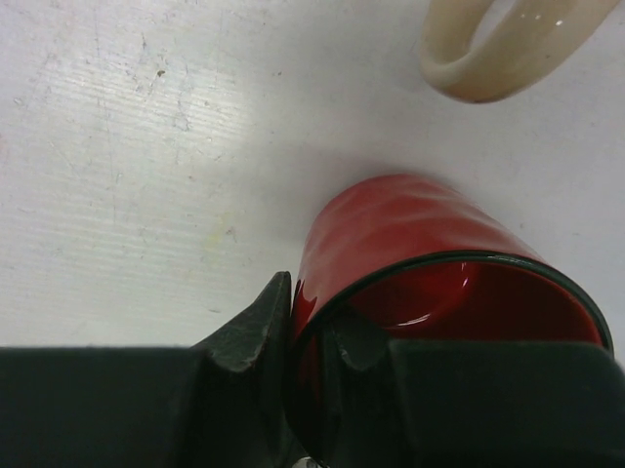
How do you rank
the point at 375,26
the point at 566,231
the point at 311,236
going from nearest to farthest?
the point at 375,26 → the point at 311,236 → the point at 566,231

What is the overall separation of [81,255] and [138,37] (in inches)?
4.12

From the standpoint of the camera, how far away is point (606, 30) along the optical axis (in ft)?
0.454

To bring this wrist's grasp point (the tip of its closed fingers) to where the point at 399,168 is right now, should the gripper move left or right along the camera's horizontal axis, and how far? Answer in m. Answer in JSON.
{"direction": "right", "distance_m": 0.041}

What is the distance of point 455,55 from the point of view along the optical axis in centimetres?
9.5

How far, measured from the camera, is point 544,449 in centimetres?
2.8

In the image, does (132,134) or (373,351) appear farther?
(132,134)

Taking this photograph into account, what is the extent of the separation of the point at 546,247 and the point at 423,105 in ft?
0.326

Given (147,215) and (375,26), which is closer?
(375,26)

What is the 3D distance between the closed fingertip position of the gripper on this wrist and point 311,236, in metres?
0.022

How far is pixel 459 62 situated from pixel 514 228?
0.123m

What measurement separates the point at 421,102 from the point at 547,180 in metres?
0.071

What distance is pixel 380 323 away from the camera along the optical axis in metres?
0.184

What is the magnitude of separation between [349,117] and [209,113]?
5.5 cm

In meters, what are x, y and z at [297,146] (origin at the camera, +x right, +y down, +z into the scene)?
(-0.005, -0.035, 0.157)

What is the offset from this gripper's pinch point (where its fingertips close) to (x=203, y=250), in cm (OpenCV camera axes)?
(-4.8, -1.0, 3.3)

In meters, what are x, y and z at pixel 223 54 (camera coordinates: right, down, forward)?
(-0.032, -0.065, 0.138)

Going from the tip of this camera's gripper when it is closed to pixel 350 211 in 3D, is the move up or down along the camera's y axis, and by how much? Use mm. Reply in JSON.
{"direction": "up", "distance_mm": 26}

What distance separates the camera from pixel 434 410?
0.030 metres

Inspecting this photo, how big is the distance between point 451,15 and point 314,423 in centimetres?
12.2

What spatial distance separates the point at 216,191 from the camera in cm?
16.6

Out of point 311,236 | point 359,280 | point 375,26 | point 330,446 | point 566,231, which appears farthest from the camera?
point 566,231

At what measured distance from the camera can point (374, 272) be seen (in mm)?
91

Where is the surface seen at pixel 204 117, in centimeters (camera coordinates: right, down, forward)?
(-4.1, -4.5, 15.0)

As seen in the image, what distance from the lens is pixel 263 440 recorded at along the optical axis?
6.8cm

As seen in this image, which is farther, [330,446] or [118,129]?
[118,129]

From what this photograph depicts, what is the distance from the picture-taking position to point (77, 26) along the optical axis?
0.432 ft
